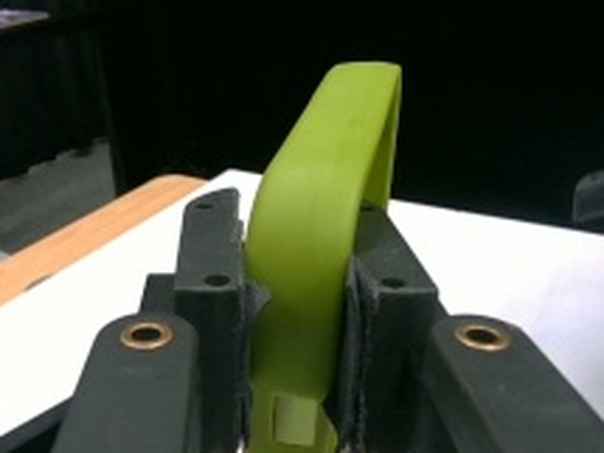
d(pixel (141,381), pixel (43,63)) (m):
2.61
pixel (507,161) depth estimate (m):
1.11
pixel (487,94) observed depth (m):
1.09
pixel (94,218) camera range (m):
0.63
